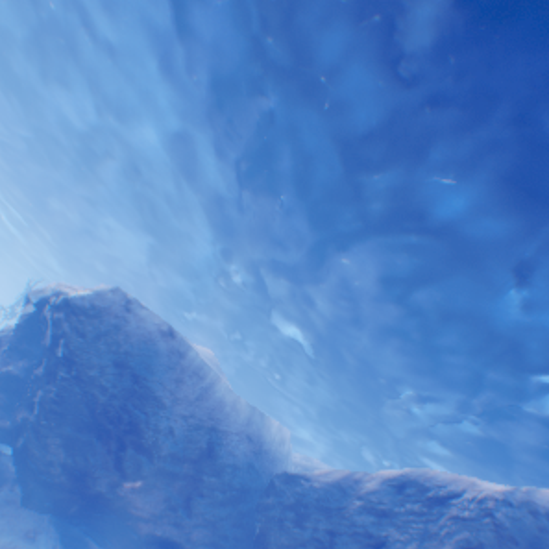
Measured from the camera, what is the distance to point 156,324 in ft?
32.4

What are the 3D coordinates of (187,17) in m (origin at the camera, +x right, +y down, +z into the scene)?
(-1.56, -4.35, 11.39)

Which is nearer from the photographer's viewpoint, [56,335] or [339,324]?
[56,335]

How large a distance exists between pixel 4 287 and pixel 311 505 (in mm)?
52151

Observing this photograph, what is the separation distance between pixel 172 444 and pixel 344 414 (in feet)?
36.0

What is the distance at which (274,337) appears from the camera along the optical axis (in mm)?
18894

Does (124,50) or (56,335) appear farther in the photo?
(124,50)

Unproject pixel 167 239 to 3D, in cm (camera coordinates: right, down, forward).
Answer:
(-345, -96, 1927)

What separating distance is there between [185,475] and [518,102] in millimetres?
7307

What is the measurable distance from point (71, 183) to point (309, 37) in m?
14.3

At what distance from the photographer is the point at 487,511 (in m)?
7.95

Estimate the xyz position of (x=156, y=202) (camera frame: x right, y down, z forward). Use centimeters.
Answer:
(-349, -194, 1785)

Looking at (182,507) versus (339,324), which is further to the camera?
(339,324)

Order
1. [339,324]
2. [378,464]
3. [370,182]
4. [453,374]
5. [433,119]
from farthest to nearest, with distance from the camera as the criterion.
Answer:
1. [378,464]
2. [339,324]
3. [453,374]
4. [370,182]
5. [433,119]

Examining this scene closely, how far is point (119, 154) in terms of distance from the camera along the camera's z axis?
17.3 meters

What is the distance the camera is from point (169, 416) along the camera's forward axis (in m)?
9.52

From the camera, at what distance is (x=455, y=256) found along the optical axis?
10.7 m

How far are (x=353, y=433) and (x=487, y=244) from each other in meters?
11.7

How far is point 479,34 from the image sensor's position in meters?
7.90

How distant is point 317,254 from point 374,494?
20.0 ft

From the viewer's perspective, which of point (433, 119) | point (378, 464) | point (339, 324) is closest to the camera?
point (433, 119)

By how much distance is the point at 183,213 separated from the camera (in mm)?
17075

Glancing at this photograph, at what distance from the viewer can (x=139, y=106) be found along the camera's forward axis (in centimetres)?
1468
